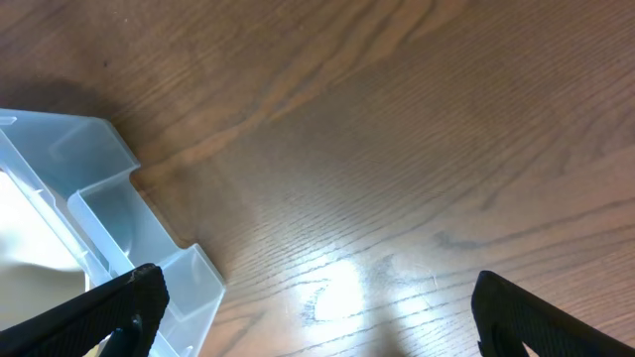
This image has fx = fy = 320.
Tell me the along-axis distance from the gripper's tips to the container near <120, 228>.
(A) 13.4 centimeters
(B) 8.8 centimeters
(C) 31.2 centimeters
(D) 20.5 centimeters
=> (D)
